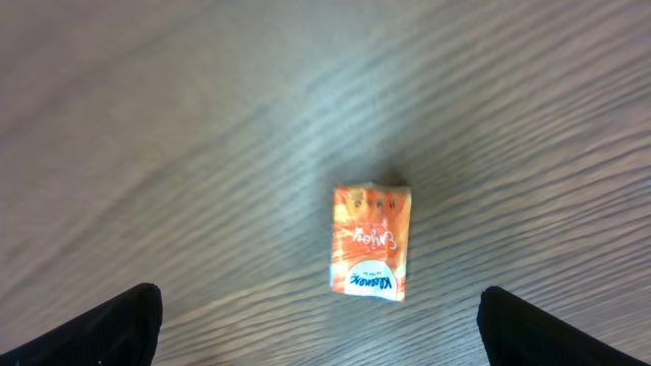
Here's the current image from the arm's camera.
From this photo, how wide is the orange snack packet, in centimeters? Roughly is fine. approx. 5 centimeters
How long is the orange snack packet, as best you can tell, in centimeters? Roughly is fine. approx. 7 centimeters
